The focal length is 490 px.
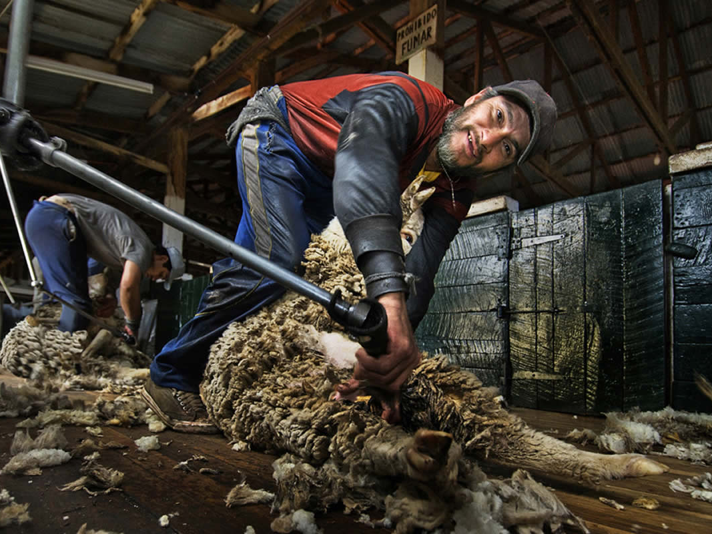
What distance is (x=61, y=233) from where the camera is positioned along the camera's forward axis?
12.6 feet

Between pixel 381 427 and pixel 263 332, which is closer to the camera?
pixel 381 427

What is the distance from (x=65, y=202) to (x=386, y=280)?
385 centimetres

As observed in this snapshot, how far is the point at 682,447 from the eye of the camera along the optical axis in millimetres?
2045

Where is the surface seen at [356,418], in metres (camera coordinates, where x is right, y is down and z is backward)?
(0.00, 0.39, -1.23)

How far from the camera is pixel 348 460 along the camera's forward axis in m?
1.19

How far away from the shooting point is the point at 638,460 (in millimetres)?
1503

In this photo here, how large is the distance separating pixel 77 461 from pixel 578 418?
2.92 m

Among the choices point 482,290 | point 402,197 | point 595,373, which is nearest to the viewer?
point 402,197

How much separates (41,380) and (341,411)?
2.85 m

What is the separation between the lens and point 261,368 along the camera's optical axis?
1.59 metres

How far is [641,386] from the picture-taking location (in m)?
3.23

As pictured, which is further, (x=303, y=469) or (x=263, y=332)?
(x=263, y=332)

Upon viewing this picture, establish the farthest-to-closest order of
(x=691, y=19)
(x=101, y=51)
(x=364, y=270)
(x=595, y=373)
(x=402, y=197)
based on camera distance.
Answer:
(x=691, y=19)
(x=101, y=51)
(x=595, y=373)
(x=402, y=197)
(x=364, y=270)

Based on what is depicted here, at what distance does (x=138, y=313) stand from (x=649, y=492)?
4.00 m

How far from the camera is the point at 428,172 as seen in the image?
179 centimetres

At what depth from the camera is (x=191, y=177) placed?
30.2ft

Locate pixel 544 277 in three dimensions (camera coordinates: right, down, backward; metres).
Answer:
(1.43, 0.08, -3.72)

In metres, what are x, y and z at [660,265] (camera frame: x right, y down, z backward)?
(1.99, -0.01, -3.20)

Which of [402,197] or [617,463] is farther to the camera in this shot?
[402,197]

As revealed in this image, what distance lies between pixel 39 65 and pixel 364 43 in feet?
10.7

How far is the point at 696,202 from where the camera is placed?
3109mm

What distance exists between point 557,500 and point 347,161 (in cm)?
93
